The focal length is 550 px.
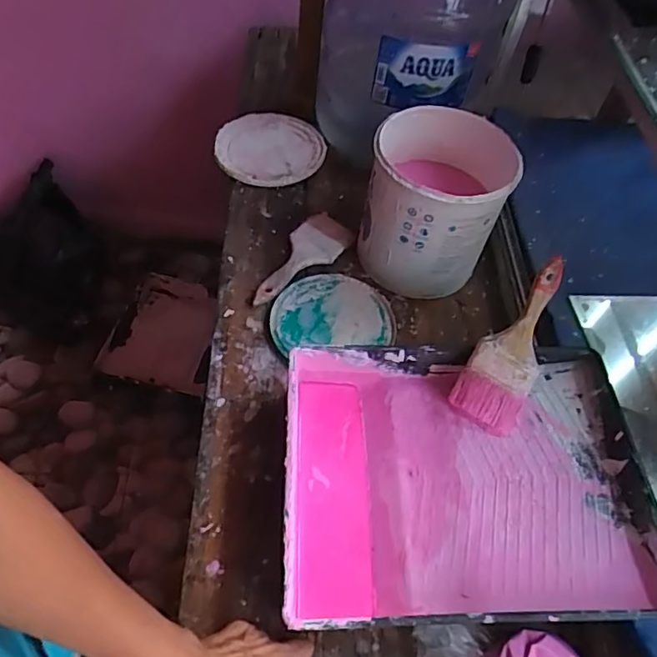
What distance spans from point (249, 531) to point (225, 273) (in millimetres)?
359

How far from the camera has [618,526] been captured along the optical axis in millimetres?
540

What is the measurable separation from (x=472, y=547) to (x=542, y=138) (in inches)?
29.69

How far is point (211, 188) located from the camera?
1202 mm

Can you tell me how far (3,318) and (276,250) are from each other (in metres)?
1.107

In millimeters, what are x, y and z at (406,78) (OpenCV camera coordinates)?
(108, -345, 767)

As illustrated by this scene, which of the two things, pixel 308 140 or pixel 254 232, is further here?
pixel 308 140

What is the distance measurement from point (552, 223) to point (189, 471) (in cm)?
96.8

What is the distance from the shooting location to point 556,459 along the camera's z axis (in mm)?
584

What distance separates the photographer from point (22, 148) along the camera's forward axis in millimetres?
1424

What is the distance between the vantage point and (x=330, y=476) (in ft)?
1.966

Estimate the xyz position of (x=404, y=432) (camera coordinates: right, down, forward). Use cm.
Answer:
(8.4, 11.4, 61.0)

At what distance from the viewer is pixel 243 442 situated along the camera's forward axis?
0.626 metres

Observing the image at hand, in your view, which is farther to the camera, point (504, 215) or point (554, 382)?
point (504, 215)

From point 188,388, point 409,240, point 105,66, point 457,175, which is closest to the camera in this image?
point 409,240

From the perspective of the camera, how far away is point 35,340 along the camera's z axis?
4.968 feet

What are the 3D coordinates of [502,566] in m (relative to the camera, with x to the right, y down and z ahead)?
(0.164, 0.225, 0.524)

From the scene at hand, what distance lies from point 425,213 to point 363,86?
31.2 cm

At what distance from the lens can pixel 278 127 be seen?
0.969 metres

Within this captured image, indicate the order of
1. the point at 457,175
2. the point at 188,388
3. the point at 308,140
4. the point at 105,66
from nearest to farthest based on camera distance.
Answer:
1. the point at 457,175
2. the point at 308,140
3. the point at 105,66
4. the point at 188,388

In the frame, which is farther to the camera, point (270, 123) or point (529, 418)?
point (270, 123)

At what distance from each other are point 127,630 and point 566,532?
405 millimetres

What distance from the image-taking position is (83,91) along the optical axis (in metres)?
1.275
